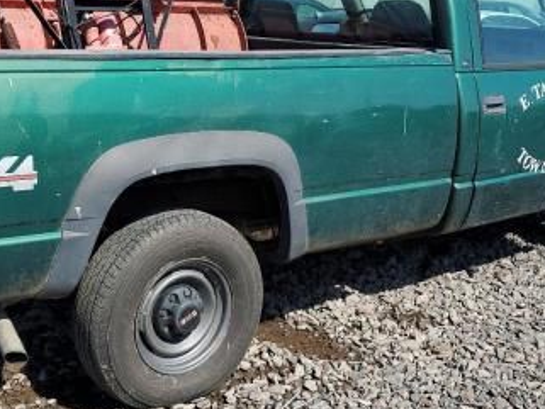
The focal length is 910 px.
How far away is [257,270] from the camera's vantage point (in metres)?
3.80

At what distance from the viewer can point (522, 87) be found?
4655mm

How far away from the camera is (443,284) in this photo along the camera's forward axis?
5.37 metres

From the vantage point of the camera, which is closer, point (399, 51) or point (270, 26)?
point (399, 51)

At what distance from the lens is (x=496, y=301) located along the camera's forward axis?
5.17m

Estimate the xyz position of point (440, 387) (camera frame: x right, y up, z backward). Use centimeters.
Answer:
(74, -81, -408)

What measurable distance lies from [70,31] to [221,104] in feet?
4.61

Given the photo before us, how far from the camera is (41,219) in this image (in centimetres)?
311

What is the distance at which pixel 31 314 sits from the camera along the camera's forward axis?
4501 millimetres

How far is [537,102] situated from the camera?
4.74 meters

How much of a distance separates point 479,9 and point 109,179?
229 cm

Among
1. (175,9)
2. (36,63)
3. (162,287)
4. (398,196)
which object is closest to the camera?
(36,63)

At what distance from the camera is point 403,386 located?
4064 mm

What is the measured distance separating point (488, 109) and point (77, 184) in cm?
222

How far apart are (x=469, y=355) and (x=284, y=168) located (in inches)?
57.0

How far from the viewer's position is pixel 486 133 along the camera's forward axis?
450 centimetres

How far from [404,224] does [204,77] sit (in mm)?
1395

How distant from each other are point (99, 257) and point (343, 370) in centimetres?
137

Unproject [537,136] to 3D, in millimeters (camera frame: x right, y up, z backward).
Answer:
(1360, 350, -4802)

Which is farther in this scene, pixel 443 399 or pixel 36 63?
pixel 443 399

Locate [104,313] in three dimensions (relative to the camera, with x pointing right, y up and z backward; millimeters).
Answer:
(-622, -402, -3344)

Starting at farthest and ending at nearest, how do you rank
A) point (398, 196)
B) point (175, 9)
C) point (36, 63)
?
point (175, 9) → point (398, 196) → point (36, 63)
